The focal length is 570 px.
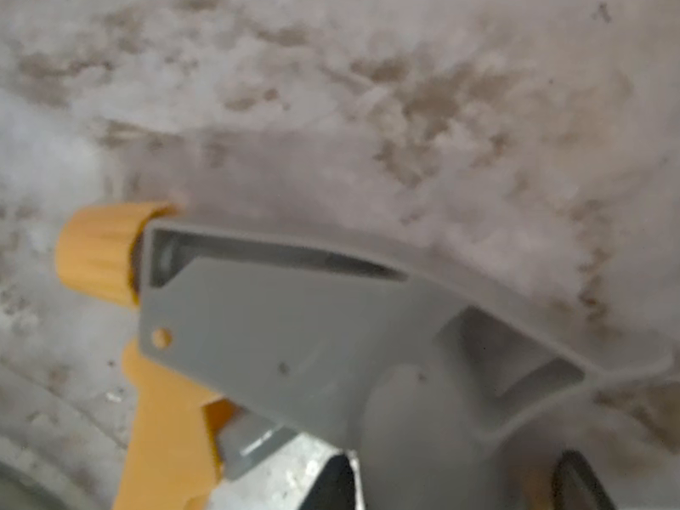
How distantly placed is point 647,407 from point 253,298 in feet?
0.210

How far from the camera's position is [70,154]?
11.2cm

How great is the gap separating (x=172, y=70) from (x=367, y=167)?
36mm

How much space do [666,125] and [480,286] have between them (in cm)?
3.5

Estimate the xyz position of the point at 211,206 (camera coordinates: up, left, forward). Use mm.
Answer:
(8, 21, 105)

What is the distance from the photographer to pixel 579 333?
0.088 meters

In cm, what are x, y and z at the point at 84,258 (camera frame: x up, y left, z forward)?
(0.1, 4.1, 10.8)

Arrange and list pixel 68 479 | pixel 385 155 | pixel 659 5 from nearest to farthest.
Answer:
pixel 659 5 → pixel 385 155 → pixel 68 479

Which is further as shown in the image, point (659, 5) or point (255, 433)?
point (255, 433)

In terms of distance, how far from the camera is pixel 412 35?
0.083 meters

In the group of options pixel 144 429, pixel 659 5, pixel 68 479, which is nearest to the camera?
pixel 659 5

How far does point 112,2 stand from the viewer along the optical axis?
0.325ft

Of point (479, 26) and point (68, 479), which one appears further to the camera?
point (68, 479)

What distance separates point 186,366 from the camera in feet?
0.328

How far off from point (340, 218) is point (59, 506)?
0.278 feet

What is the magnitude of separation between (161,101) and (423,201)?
0.155ft

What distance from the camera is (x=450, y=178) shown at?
8.8cm

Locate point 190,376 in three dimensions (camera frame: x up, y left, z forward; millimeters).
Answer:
(-17, 22, 100)

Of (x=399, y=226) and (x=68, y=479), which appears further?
(x=68, y=479)

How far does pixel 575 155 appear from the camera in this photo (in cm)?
8.0

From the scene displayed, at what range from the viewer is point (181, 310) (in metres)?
0.099

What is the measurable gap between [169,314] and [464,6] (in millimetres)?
64

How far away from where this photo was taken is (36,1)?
10.4 cm
